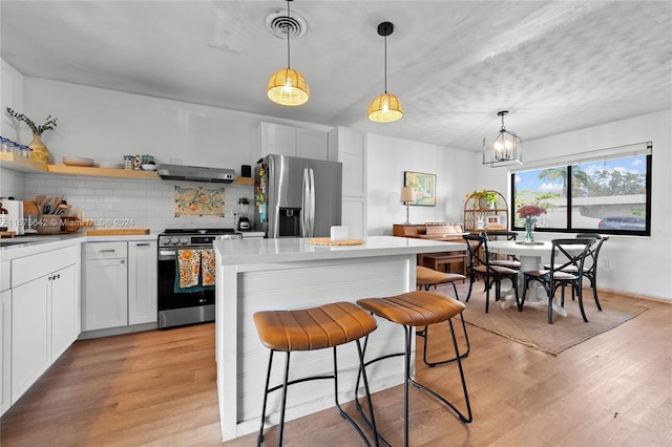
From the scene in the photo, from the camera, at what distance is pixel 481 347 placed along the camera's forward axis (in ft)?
7.81

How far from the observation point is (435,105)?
3.73 m

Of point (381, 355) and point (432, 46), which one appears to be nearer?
point (381, 355)

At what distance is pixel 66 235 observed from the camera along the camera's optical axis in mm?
2607

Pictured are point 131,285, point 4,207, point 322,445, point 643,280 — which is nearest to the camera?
point 322,445

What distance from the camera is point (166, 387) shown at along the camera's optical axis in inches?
71.6

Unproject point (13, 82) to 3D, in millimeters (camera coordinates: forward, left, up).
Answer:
(2719, 2949, 1290)

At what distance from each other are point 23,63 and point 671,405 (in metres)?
5.34

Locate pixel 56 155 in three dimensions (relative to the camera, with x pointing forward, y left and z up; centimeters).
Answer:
(297, 279, 68)

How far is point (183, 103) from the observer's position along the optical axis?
3.49 m

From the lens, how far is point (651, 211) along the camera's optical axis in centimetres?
390

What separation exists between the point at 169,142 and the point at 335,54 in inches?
85.1

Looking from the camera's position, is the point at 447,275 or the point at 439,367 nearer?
the point at 439,367

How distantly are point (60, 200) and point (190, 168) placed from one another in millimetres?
1195

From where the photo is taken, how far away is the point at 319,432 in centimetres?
144

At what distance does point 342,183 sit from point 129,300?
2.63 m

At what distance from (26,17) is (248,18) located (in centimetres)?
153

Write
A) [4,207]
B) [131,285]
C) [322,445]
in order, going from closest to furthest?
[322,445] < [4,207] < [131,285]

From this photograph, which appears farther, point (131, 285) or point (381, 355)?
point (131, 285)

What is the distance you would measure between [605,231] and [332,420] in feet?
16.3

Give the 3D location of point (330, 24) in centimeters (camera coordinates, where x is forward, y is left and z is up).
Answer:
(215, 4, 144)

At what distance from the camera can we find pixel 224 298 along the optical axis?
1376 mm

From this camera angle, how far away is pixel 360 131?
434 cm
